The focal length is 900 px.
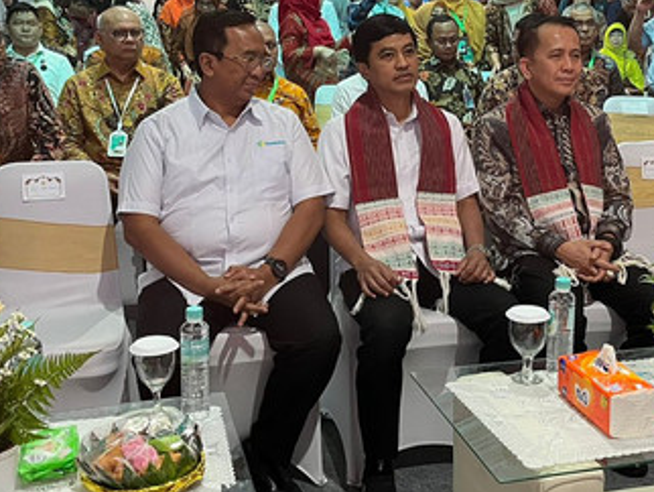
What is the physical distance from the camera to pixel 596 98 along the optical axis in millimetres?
4170

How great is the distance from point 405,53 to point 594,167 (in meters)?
0.75

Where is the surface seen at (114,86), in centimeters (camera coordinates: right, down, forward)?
(-87, -66, 369)

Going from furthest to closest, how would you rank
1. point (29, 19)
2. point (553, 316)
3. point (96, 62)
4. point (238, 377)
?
point (29, 19), point (96, 62), point (238, 377), point (553, 316)

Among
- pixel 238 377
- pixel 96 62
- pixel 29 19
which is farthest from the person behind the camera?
pixel 29 19

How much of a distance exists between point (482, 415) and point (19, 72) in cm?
230

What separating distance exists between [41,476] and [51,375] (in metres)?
0.21

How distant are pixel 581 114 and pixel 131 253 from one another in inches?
71.4

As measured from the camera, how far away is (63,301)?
2949 mm

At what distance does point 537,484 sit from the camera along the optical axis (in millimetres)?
1713

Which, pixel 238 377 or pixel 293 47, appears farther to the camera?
pixel 293 47

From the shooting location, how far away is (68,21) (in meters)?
8.91

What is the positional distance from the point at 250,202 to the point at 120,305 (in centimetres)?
58

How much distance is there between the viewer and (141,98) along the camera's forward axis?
3690mm

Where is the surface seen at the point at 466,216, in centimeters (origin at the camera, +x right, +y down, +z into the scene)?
(46, -10, 295)

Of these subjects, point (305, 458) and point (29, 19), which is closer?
point (305, 458)

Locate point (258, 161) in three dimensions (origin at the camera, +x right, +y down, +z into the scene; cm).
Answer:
(-21, -26, 278)

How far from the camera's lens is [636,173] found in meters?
3.23

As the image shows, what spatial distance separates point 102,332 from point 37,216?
453 millimetres

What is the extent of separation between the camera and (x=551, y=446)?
180 centimetres

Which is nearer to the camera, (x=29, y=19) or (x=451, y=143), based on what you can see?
(x=451, y=143)

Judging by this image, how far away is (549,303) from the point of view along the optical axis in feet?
8.17

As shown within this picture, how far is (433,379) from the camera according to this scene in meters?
2.20
